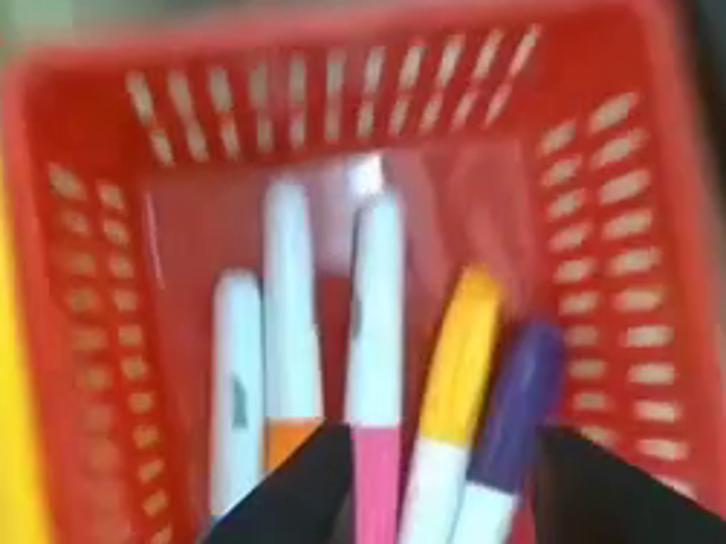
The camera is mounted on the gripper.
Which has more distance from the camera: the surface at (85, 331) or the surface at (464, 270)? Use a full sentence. Between the surface at (464, 270) and the surface at (85, 331), the object deeper in the scene is the surface at (464, 270).
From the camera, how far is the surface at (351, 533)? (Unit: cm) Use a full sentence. The image puts the surface at (351, 533) at a depth of 8.8 centimeters.
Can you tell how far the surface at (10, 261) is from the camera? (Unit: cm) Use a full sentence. From where the picture was taken, the surface at (10, 261) is about 15.0 centimeters away.
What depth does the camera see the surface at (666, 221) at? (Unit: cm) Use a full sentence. The camera sees the surface at (666, 221) at a depth of 16.4 centimeters.
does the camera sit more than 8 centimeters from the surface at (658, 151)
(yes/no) yes
